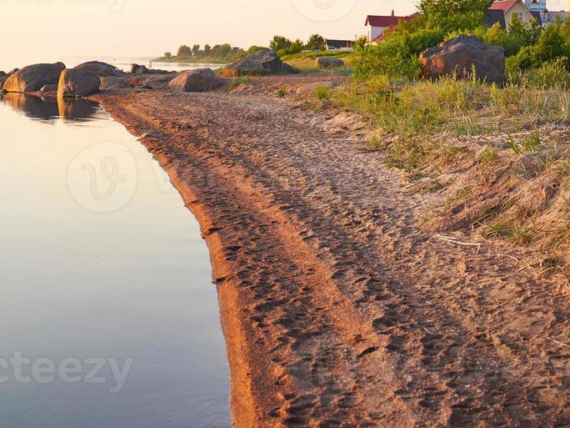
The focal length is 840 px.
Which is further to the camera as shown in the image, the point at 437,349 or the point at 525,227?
the point at 525,227

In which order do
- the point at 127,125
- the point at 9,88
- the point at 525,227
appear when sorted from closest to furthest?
the point at 525,227
the point at 127,125
the point at 9,88

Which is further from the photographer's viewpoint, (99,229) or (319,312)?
(99,229)

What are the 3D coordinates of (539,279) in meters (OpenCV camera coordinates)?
(2.06, 0.54, 6.62)

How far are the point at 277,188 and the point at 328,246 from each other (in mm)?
3645

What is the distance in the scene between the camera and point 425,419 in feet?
15.5

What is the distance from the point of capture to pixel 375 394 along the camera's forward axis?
5.18 meters

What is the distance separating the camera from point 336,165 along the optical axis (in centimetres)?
1303

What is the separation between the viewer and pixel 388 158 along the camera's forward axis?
40.8 ft

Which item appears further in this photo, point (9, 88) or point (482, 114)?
point (9, 88)

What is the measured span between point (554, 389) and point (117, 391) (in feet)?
10.0

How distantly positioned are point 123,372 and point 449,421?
2.83 m

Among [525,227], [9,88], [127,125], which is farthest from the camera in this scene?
[9,88]

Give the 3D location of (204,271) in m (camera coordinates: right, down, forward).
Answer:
(-0.84, 0.61, 9.14)

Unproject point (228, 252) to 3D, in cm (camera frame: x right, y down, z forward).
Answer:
(-59, 41, 915)

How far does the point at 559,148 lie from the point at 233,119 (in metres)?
13.5

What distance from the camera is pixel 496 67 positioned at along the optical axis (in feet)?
64.2

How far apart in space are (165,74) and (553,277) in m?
43.9

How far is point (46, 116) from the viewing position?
1223 inches

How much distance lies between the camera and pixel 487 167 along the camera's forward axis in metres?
9.55

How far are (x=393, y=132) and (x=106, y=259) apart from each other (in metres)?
5.90

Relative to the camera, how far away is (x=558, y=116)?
1117 centimetres

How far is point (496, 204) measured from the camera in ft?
27.9
